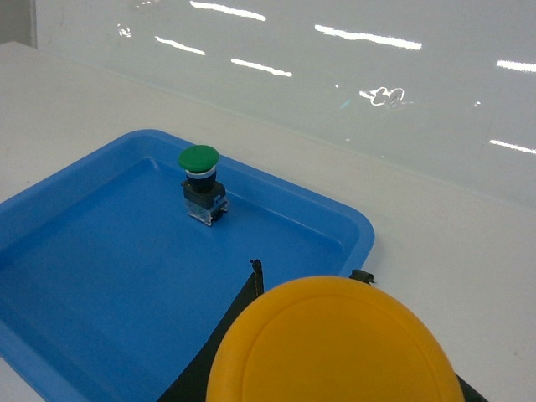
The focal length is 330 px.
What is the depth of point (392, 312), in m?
0.069
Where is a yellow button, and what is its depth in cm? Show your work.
Location: (321, 338)
Endpoints: (224, 339), (434, 339)
Size in pixels = 434 − 224 = 210 px
Actual size ≈ 4.3 cm
Distance from the camera = focal length × actual size / size in pixels = 330 × 4.3 / 210 = 6.8 cm
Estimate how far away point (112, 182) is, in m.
0.400
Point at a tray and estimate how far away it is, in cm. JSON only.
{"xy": [118, 284], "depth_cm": 29.6}
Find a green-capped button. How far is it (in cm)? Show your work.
Location: (198, 158)
Endpoints: (178, 159), (219, 159)
Size in pixels = 219 − 178 = 41 px
Actual size ≈ 3.7 cm
Distance from the camera = focal length × actual size / size in pixels = 330 × 3.7 / 41 = 29.8 cm
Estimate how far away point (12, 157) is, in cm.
43.9
